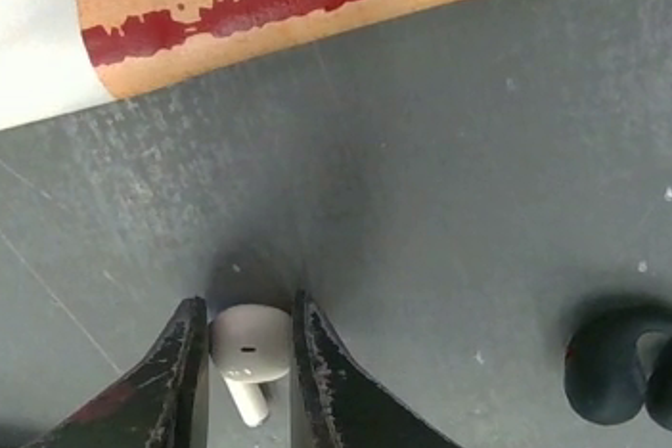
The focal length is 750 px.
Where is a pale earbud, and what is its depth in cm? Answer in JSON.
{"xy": [249, 334], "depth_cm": 14.5}
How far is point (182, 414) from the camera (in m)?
0.092
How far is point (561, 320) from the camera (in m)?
0.140
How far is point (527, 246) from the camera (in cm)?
13.4
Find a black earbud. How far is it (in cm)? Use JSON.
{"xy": [611, 381], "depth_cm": 13.0}
